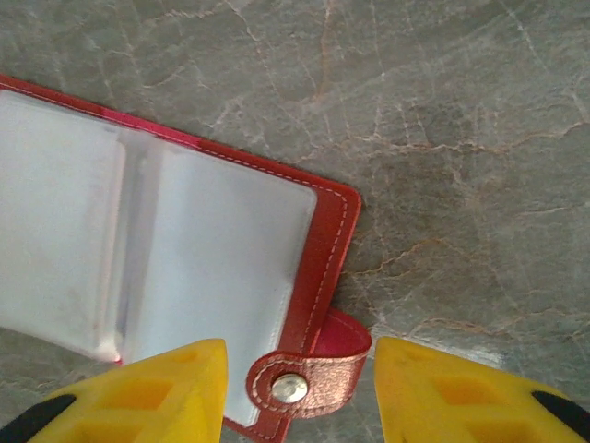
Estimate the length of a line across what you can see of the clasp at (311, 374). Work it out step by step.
Actual span ≈ 4.0 cm
Opposite edges: (261, 410), (369, 334)
Apparent span = √((369 - 261)² + (410 - 334)²) = 132 px
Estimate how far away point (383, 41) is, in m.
0.101
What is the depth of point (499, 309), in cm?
10.6
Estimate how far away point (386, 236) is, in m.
0.112
